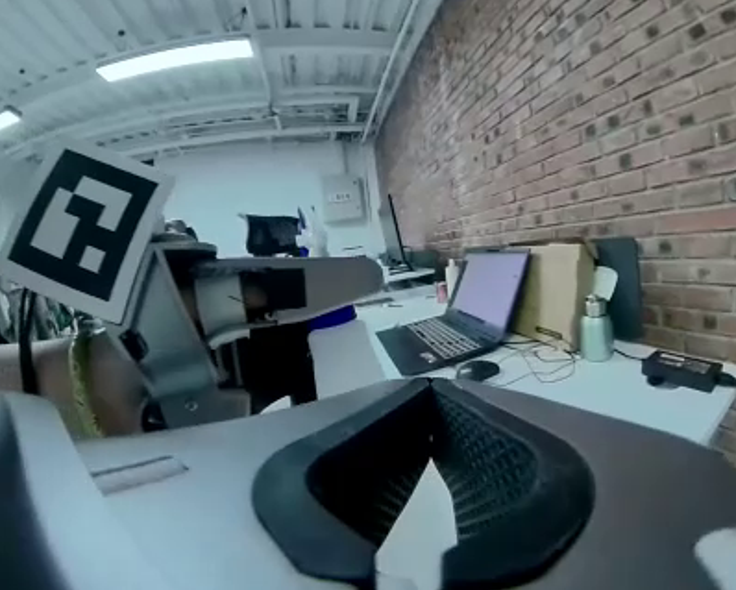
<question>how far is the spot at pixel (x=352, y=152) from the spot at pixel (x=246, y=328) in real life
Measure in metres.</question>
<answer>Taking depth into account, the spot at pixel (x=246, y=328) and the spot at pixel (x=352, y=152) are 3.50 metres apart.</answer>
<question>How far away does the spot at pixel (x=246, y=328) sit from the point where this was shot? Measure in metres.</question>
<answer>Seen from the camera, the spot at pixel (x=246, y=328) lies at a depth of 0.13 metres.</answer>
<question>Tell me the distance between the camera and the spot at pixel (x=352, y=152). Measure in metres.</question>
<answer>Looking through the camera, the spot at pixel (x=352, y=152) is about 3.16 metres away.</answer>
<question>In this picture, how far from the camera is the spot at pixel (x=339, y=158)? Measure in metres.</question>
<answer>Looking through the camera, the spot at pixel (x=339, y=158) is about 3.16 metres away.</answer>
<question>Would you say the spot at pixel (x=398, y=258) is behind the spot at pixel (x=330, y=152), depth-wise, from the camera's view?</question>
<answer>No</answer>
